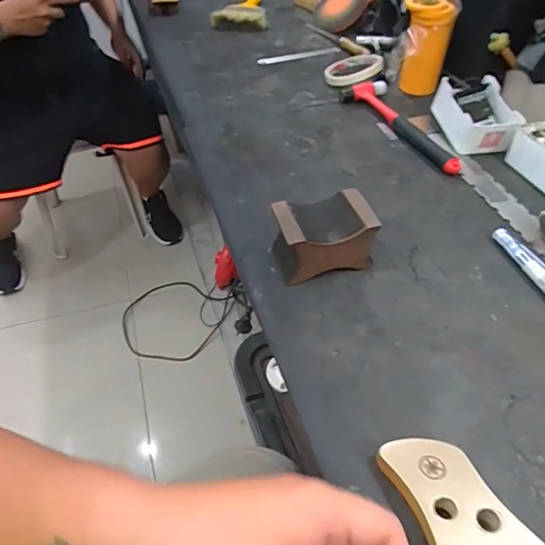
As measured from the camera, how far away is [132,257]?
5.281ft

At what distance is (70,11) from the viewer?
1.056m

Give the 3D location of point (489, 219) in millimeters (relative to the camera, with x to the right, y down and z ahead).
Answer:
(252, -62, 520)

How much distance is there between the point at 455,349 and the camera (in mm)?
394

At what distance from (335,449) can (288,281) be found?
0.550 feet

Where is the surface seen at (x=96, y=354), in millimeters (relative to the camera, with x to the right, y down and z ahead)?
(-521, 244, 1329)

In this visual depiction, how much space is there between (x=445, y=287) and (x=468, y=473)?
195mm

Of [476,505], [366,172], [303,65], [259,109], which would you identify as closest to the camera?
[476,505]

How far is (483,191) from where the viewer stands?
1.817ft

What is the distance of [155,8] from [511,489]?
3.516ft

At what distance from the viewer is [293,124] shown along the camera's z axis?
0.666 m

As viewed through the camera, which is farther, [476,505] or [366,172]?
[366,172]

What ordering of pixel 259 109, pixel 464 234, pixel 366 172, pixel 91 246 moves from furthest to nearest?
pixel 91 246, pixel 259 109, pixel 366 172, pixel 464 234

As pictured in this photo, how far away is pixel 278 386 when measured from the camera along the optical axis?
0.811 metres

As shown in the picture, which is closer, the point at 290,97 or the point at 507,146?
the point at 507,146

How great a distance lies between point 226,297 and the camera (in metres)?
1.370

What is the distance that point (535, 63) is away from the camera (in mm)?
602

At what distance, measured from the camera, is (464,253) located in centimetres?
48.1

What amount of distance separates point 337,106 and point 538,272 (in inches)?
15.93

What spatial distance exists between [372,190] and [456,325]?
0.210 m

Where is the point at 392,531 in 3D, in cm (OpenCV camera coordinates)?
(6.6, 14.2, 24.6)

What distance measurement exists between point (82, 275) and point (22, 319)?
234 mm

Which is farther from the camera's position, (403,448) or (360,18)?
(360,18)
